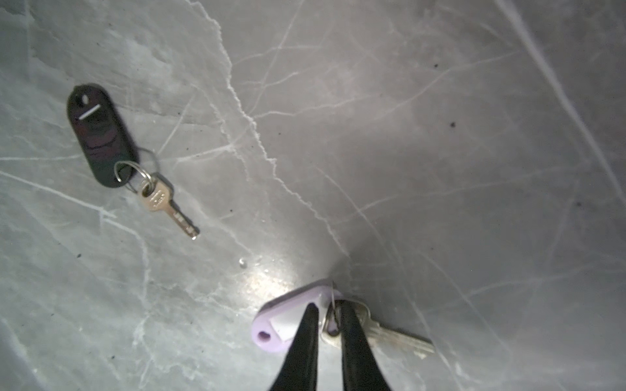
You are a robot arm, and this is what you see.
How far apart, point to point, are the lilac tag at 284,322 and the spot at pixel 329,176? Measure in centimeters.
Roughly 6.8 cm.

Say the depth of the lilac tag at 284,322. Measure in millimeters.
It's about 103 mm away.

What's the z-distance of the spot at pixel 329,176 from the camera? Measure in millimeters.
Looks like 100 mm.

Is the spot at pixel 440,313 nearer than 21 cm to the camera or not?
Yes.

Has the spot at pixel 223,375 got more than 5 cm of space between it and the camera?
Yes.

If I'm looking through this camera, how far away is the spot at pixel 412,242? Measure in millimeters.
99 mm, roughly.

